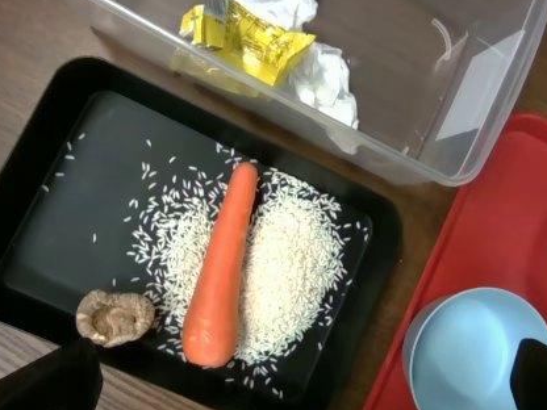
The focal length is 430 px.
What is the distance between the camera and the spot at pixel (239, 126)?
The depth is 12.6 inches.
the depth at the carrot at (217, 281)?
The depth is 12.1 inches.
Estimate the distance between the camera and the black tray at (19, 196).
About 12.5 inches.
